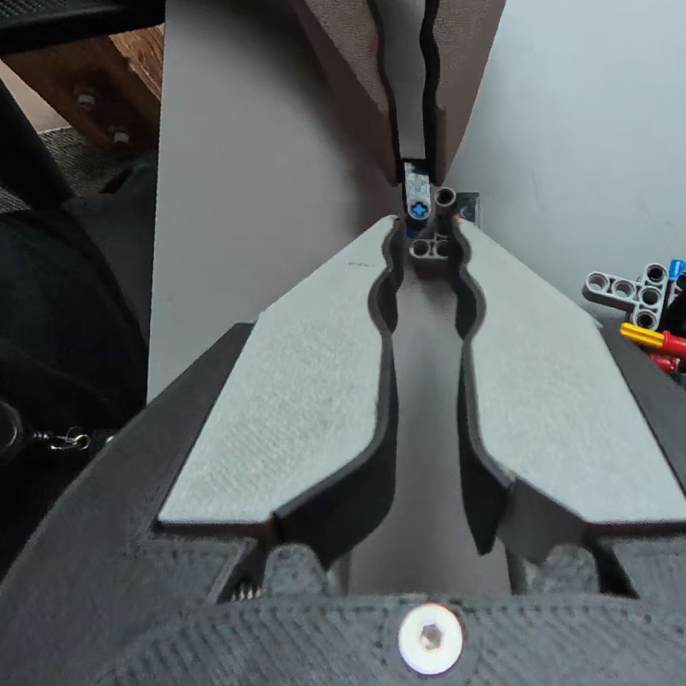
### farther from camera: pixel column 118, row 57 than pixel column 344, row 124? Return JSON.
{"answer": true}

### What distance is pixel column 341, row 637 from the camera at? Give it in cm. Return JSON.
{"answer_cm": 5.5}

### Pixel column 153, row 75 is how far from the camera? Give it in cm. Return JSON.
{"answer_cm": 100.6}

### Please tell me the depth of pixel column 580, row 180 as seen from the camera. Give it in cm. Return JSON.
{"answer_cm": 17.8}

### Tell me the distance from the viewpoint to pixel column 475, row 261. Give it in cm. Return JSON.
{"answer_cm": 10.9}

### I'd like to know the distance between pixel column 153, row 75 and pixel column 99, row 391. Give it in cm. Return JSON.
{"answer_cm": 93.9}

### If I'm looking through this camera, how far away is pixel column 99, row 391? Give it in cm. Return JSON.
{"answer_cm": 26.8}

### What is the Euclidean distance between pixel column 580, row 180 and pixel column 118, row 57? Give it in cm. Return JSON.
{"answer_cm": 97.3}

